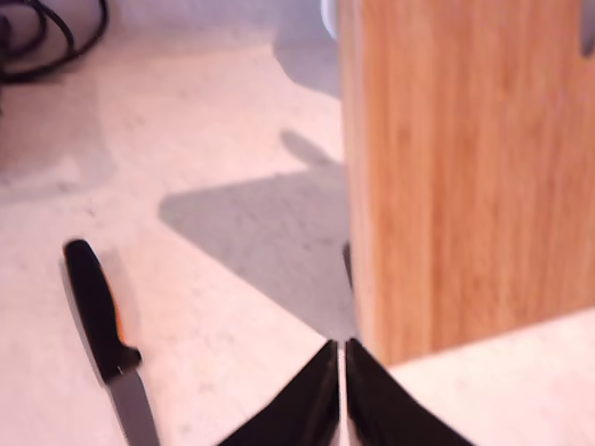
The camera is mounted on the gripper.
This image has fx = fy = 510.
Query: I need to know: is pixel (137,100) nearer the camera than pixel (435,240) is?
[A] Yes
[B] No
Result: [B]
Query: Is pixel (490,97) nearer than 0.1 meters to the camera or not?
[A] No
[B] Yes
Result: [A]
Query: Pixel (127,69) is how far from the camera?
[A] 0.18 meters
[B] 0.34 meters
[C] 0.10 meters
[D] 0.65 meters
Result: [D]
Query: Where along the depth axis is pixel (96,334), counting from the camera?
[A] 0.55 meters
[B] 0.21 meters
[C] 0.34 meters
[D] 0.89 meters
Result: [C]
